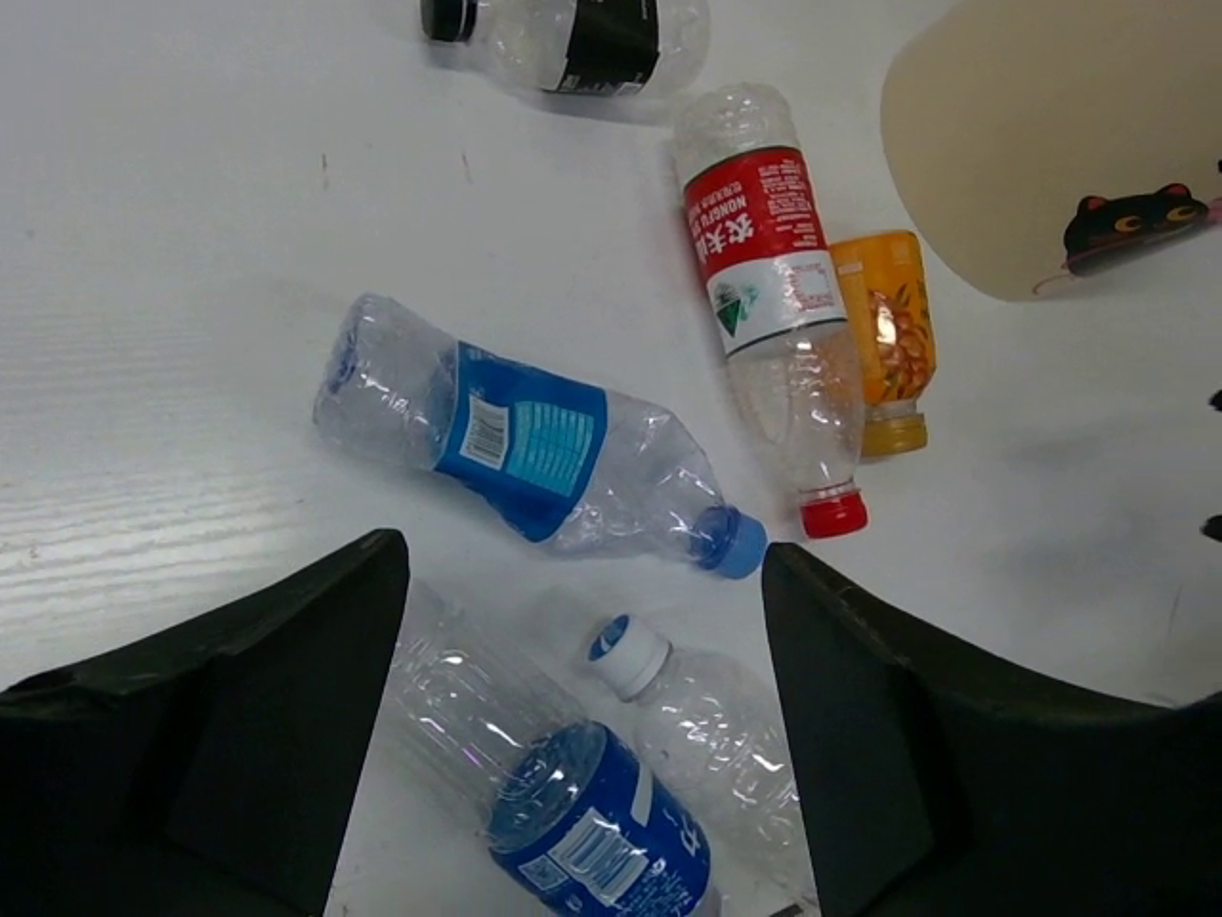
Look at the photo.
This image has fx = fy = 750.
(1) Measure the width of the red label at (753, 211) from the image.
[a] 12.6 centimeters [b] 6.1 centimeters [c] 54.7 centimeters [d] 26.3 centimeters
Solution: b
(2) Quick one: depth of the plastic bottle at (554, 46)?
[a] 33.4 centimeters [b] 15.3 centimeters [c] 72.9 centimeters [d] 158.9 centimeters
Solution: a
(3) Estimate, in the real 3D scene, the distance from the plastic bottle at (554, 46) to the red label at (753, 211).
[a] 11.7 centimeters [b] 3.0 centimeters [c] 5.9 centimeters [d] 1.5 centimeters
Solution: a
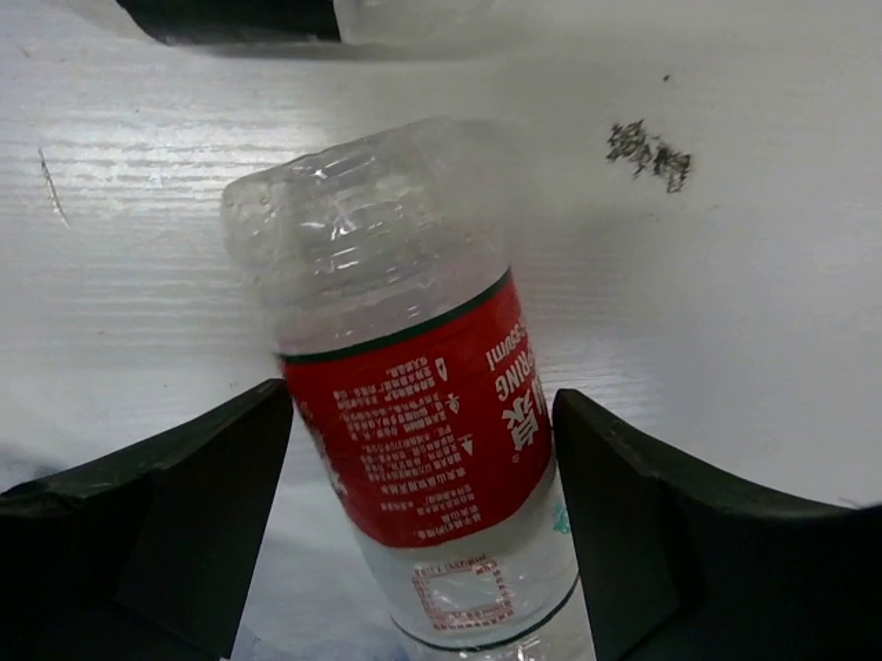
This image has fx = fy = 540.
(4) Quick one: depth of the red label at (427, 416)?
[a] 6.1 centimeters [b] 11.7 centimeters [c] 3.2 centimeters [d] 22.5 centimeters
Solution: b
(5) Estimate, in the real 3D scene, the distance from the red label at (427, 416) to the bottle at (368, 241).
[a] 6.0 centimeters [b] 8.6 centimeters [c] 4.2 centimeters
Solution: c
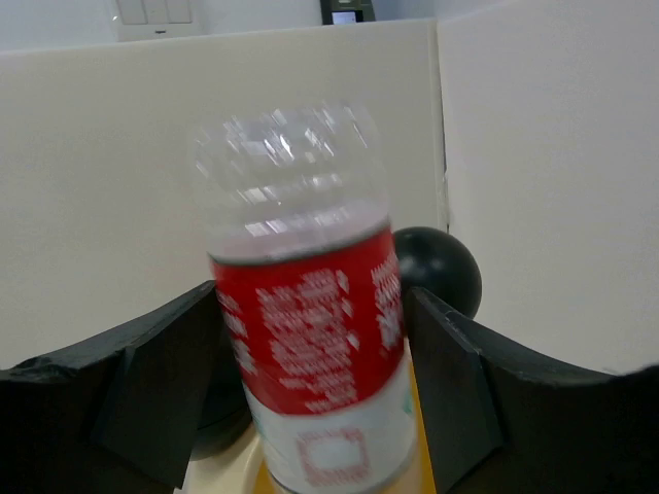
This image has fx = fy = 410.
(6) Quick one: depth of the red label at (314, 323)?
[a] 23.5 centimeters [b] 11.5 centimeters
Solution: b
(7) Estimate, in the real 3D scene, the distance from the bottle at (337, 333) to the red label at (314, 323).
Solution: 0.8 centimeters.
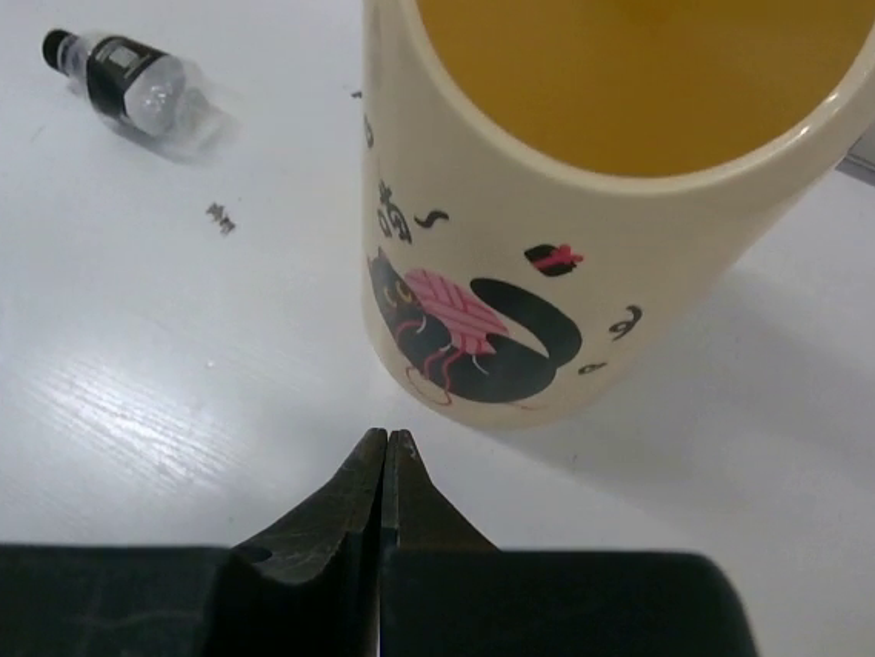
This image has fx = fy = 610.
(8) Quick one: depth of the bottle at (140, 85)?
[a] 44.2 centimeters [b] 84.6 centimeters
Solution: a
